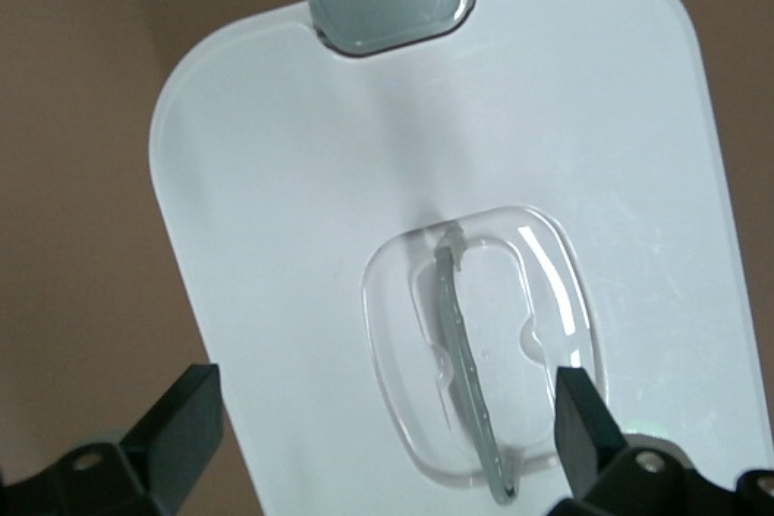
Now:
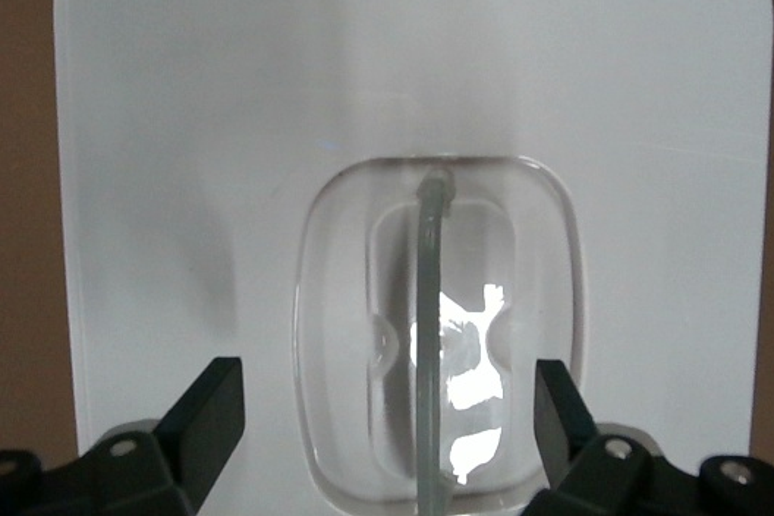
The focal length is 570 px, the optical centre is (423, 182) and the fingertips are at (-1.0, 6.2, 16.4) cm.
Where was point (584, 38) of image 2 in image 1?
[535, 101]
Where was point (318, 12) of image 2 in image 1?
[331, 140]
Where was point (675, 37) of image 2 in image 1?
[608, 79]
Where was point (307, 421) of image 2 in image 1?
[400, 427]
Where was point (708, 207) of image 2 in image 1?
[673, 203]
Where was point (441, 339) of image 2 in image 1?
[478, 355]
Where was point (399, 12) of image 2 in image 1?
[389, 123]
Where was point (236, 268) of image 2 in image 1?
[323, 333]
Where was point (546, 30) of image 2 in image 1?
[503, 103]
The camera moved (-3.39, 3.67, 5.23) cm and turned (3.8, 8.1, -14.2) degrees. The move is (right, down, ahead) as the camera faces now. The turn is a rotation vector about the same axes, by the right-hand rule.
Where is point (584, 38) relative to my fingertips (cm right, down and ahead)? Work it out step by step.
Match in image 1: (535, 101)
Lens distortion: small
Without the rotation = (535, 101) rotated by (-3.8, -8.1, 14.2) degrees = (465, 159)
Shift in y = 159 - 38 = 121 px
Pixels from centre = 159 - 182 = -23 px
Depth = (focal length * move down - pixels from centre * move ahead) / shift = (570 * 3.67 - (-23) * 5.23) / 121 = (2091.9 - (-120.29)) / 121 = 2212.19 / 121 = 18.3 cm
Right of the camera = (x - centre x) * depth / focal length = (584 - 423) * 18.3 / 570 = 5.2 cm
Down from the camera = (y - centre y) * depth / focal length = (38 - 182) * 18.3 / 570 = -4.6 cm
Offset = (right, down, depth) - fingertips = (5.2, -4.6, 18.3) - (-1.0, 6.2, 16.4) = (6.2, -10.8, 1.9) cm
Between the fingers? no
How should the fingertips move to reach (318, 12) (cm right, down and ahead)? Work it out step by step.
Match in image 1: (331, 140)
Lens distortion: small
Without the rotation = (331, 140) rotated by (-3.8, -8.1, 14.2) degrees = (256, 145)
Shift in y = 145 - 12 = 133 px
Pixels from centre = 145 - 182 = -37 px
Depth = (focal length * move down - pixels from centre * move ahead) / shift = (570 * 3.67 - (-37) * 5.23) / 133 = (2091.9 - (-193.51)) / 133 = 2285.41 / 133 = 17.2 cm
Right of the camera = (x - centre x) * depth / focal length = (318 - 423) * 17.2 / 570 = -3.2 cm
Down from the camera = (y - centre y) * depth / focal length = (12 - 182) * 17.2 / 570 = -5.1 cm
Offset = (right, down, depth) - fingertips = (-3.2, -5.1, 17.2) - (-1.0, 6.2, 16.4) = (-2.2, -11.3, 0.8) cm
Between the fingers? no
